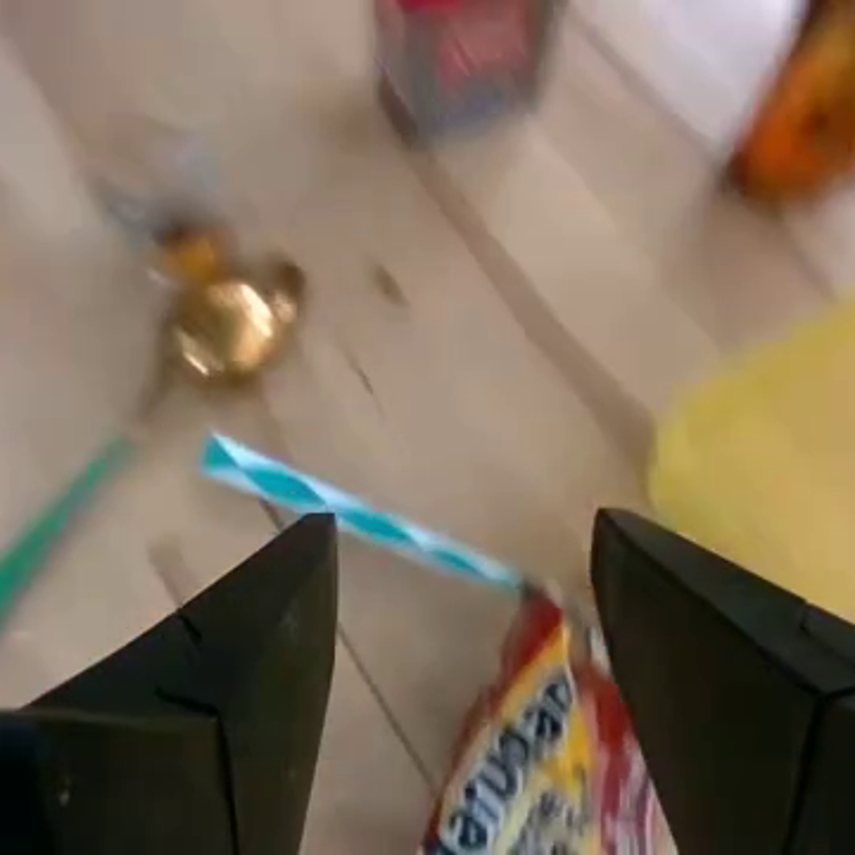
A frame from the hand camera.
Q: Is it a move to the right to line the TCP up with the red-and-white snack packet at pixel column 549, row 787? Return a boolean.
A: true
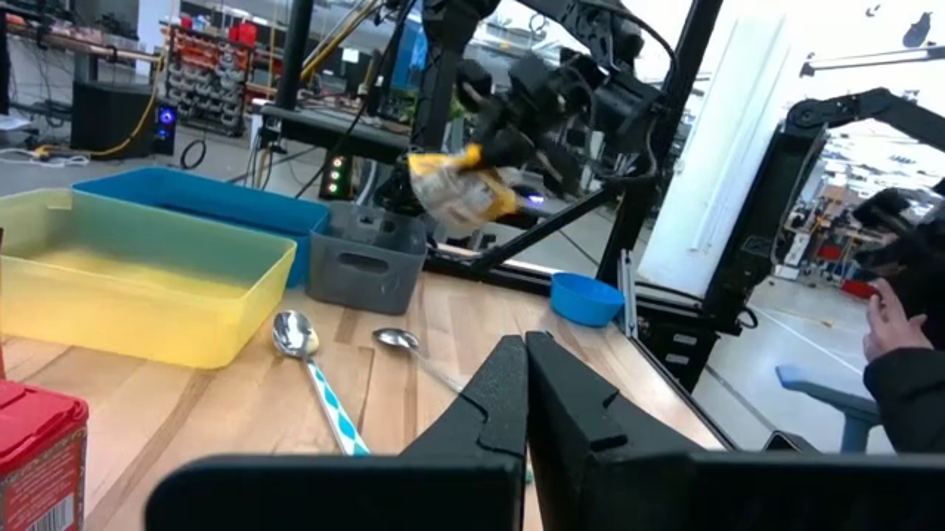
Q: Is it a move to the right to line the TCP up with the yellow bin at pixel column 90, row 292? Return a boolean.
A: false
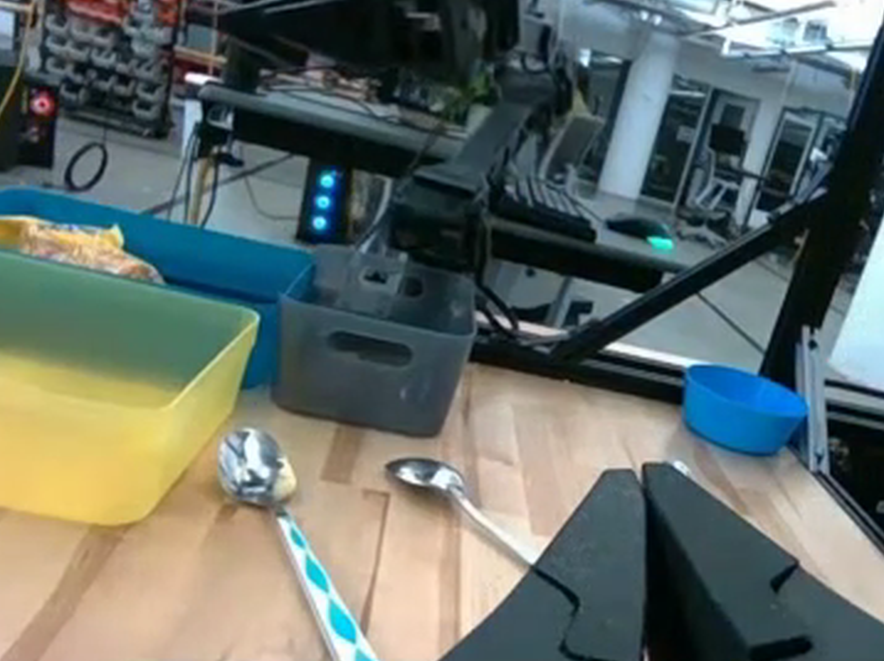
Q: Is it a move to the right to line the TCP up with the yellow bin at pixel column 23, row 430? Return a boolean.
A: false
